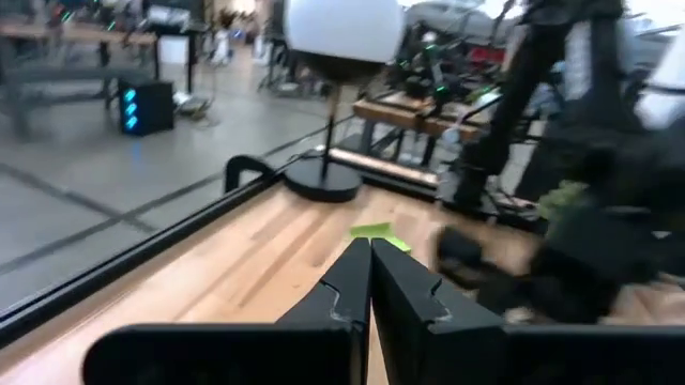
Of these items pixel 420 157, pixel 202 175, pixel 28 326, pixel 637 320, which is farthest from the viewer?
pixel 420 157

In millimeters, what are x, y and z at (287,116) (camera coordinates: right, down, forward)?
(-788, -1091, 4770)

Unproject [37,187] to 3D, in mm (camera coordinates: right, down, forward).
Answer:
(-1954, -48, 2182)

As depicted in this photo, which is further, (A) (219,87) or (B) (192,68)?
(A) (219,87)

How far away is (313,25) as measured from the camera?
21.21 inches

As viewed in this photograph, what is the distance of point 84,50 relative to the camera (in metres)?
3.406

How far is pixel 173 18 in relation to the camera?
3.827 meters

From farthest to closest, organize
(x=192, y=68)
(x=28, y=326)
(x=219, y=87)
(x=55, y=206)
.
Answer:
(x=219, y=87), (x=192, y=68), (x=55, y=206), (x=28, y=326)

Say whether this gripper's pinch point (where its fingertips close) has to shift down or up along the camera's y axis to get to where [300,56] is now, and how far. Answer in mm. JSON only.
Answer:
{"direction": "up", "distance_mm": 252}

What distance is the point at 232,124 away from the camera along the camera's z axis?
13.269ft

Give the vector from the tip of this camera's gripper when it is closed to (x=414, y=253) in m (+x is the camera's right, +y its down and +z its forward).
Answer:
(0.099, 0.073, 0.432)

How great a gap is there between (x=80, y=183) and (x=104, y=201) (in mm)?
331

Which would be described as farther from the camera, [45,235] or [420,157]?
[420,157]

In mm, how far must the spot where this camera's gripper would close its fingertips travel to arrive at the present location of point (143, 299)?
355

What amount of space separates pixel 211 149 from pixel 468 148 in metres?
3.016

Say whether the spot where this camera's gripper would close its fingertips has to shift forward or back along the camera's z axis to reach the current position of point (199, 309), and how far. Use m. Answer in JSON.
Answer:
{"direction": "forward", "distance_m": 0.260}

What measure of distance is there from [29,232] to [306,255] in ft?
6.717

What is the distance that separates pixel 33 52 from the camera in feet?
9.132

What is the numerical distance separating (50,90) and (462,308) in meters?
4.488

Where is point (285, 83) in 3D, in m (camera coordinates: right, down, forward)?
(-0.980, -1.837, 5.708)

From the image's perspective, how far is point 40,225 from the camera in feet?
6.071

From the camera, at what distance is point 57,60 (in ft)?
9.830

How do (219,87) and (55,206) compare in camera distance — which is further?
(219,87)

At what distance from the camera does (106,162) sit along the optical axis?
2674 mm

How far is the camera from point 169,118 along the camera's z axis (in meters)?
3.436

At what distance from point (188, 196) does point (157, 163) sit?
658mm

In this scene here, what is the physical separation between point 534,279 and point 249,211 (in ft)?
1.426
